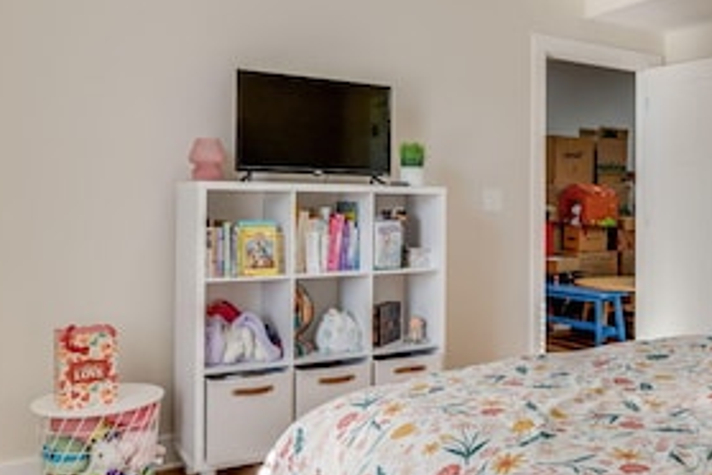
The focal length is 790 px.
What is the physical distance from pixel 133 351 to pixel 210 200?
65 cm

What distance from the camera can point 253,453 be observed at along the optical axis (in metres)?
3.11

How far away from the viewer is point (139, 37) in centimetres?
325

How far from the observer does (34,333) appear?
3125 mm

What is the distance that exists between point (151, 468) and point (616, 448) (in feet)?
6.74

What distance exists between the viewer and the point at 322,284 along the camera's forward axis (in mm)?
3537

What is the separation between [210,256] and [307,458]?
5.28ft

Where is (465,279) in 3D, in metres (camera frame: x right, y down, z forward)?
(0.57, 0.21, 3.97)

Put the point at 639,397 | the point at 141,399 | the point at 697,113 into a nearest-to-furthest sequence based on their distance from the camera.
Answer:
the point at 639,397 → the point at 141,399 → the point at 697,113

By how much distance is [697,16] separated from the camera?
13.4 ft

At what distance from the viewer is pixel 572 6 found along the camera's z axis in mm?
4222

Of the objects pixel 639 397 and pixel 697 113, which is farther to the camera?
pixel 697 113

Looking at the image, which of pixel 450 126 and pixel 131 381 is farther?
pixel 450 126

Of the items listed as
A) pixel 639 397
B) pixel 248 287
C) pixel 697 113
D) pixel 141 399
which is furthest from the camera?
pixel 697 113

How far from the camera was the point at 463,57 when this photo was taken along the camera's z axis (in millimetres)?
3923

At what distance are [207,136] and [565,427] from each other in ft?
7.68

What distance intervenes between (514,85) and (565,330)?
2824 millimetres

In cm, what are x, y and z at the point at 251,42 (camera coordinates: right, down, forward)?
(-42, -82, 344)

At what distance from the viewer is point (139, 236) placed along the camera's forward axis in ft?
10.7

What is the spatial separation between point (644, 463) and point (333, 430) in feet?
2.03

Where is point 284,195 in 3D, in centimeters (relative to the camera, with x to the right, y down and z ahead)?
(-26, -17, 323)

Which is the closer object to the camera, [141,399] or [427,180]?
[141,399]

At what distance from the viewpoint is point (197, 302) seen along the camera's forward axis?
118 inches
